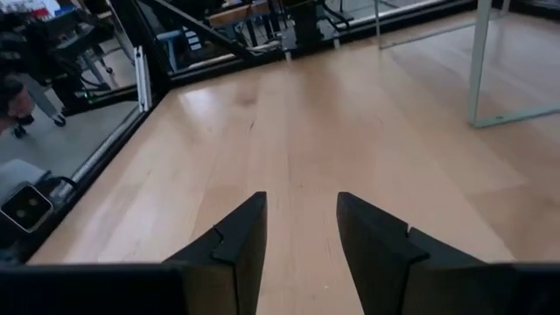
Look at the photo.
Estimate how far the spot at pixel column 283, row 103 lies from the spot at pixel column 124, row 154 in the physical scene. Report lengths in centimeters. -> 27 cm.
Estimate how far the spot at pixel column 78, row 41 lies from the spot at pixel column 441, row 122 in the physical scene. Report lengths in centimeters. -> 86 cm.
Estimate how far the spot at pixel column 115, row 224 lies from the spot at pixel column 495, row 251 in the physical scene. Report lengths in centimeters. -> 34 cm.
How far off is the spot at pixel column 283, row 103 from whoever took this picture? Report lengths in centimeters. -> 45 cm.
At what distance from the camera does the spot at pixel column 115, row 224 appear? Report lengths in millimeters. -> 309 mm.
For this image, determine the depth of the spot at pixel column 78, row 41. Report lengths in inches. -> 29 in.
